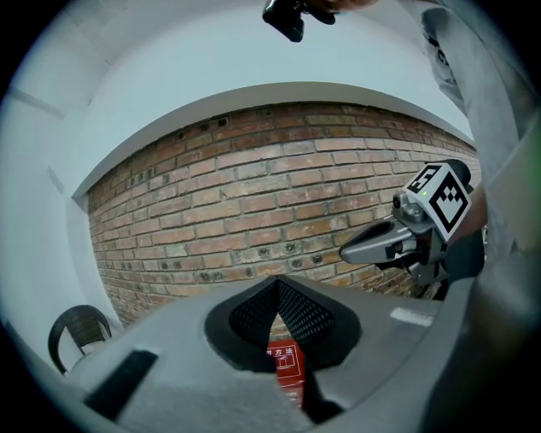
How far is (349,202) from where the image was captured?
1.421 ft

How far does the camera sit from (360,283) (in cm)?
44.1

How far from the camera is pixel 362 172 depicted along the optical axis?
16.86 inches

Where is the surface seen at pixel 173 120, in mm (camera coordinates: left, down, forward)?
(347, -340, 330)

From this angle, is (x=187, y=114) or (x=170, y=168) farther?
(x=170, y=168)

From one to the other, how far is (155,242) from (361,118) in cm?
105.9

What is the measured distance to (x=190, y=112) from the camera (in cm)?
32.3

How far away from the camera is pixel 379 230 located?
173mm

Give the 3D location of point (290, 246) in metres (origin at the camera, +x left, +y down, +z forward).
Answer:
(-0.070, 0.105, 0.442)

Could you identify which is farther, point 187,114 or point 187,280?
point 187,280

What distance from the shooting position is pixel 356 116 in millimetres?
418

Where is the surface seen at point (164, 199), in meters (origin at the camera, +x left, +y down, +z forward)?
(0.438, -0.069, 0.442)

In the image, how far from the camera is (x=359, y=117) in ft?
1.371

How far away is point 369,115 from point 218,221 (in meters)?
0.812

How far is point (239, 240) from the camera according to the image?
17.38 inches

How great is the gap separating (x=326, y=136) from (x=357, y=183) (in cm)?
21.9

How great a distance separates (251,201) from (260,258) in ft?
0.659

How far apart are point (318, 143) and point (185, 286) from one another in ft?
2.573

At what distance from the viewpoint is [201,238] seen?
17.56 inches

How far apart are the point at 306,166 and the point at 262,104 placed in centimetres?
28.2
